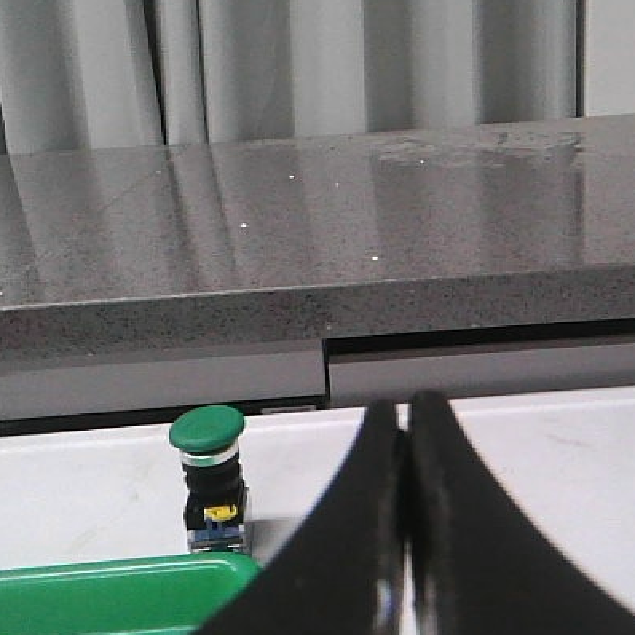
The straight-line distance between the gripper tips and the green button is 12 inches.
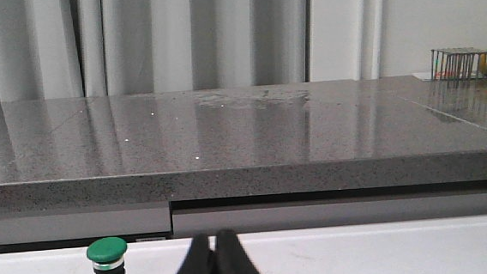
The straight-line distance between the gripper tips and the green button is 12 inches.
